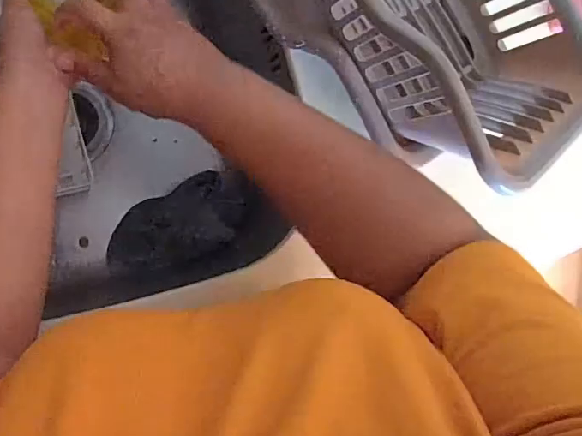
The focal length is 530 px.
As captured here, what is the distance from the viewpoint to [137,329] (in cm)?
24.1

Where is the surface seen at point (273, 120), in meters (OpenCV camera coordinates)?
(-0.010, -0.064, 0.350)

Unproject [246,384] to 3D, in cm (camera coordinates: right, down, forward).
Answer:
(-1.7, 6.9, 21.4)

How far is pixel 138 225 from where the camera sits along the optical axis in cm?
58.2

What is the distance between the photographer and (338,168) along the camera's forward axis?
0.339 metres

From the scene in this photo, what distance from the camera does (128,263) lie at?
58.6 centimetres

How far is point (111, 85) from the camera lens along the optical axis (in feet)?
1.174

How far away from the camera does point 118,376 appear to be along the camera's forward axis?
0.212m

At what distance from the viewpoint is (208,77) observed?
14.02 inches

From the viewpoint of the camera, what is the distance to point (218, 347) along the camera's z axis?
23.2 cm

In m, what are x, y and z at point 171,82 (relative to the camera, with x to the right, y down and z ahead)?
(-0.079, -0.095, 0.353)

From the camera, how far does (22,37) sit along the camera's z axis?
364 mm
